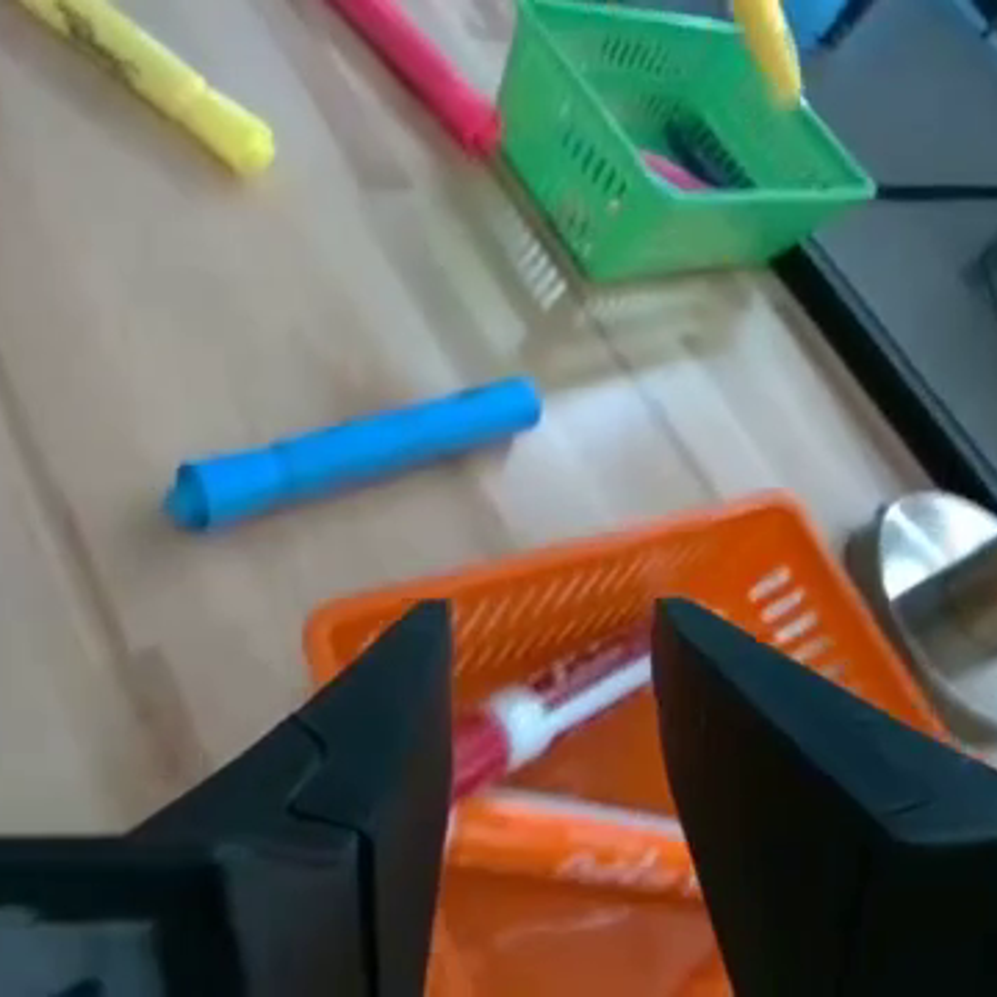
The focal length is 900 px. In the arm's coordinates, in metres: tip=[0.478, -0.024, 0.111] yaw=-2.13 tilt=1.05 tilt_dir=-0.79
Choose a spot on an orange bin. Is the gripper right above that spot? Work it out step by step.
Orange bin: at (535, 940)
Going straight down, the gripper lands at: (319, 880)
Error right in the image ≈ 0.053 m
Error up in the image ≈ -0.008 m
Image right, in the arm's axes = (cos(yaw), sin(yaw)) = (cos(-2.13), sin(-2.13)) = (-0.531, -0.848)
Image up, in the arm's axes = (-sin(yaw), cos(yaw)) = (0.848, -0.531)
Move = error right * image right + error up * image up = 0.053 * (-0.531, -0.848) + (-0.008) * (0.848, -0.531) = (-0.035, -0.041) m
Target = tip + move = (0.478, -0.024) + (-0.035, -0.041) = (0.443, -0.065) m
Length of the move = sqrt((-0.035)^2 + (-0.041)^2) = 0.054 m
Lined up (within 0.02 m)? 0.054 >= 0.02, so no
